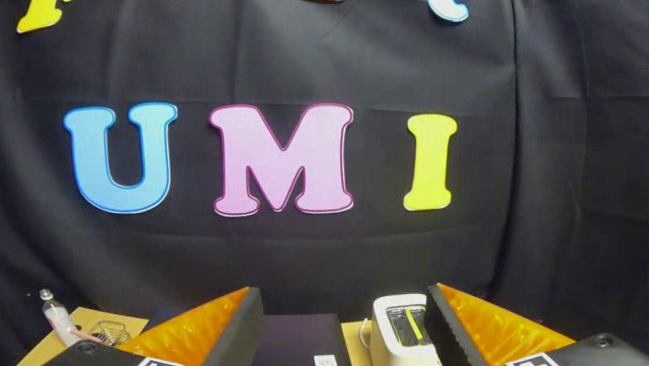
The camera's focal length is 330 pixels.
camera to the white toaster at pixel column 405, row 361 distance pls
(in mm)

about 431 mm

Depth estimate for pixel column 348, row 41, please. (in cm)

about 80.0 cm

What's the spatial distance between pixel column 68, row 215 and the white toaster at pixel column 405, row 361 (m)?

about 0.879 m

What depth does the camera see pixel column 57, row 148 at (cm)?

about 66.9 cm

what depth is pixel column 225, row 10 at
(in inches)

about 28.2 in

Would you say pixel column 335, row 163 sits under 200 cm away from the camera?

yep

